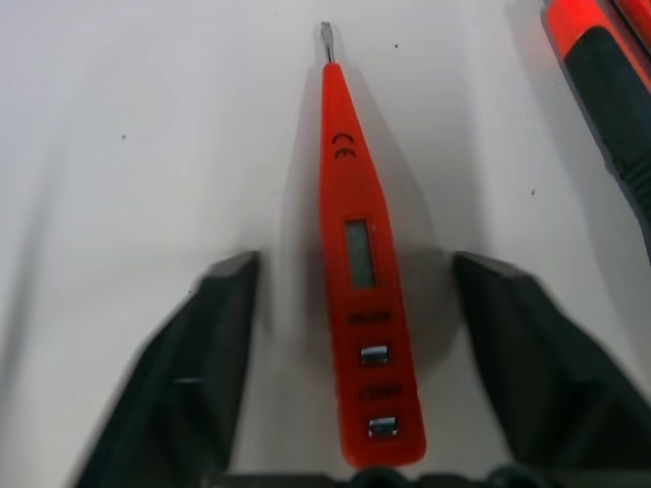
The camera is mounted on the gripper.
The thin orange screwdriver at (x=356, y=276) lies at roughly 3.5 inches from the camera.
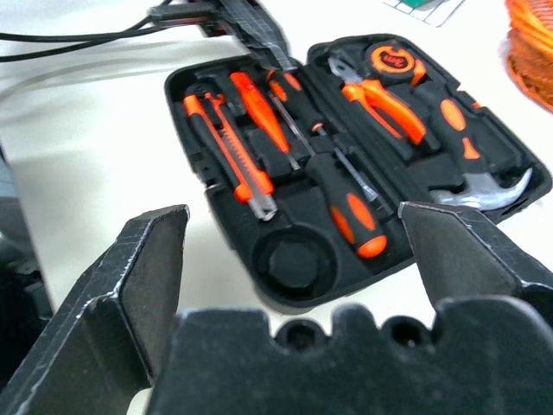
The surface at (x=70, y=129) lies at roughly 11.2 inches from the camera.
